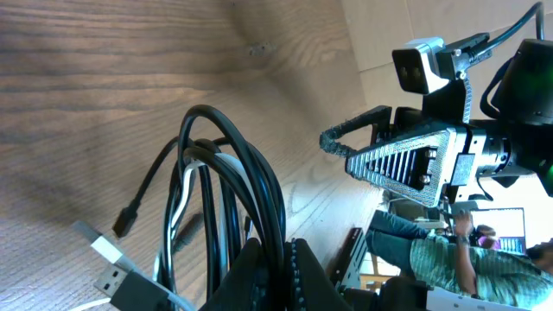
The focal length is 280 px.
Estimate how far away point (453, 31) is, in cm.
74.1
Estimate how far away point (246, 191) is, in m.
0.095
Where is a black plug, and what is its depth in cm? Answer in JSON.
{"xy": [125, 220], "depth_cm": 24.0}
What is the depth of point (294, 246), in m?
0.087
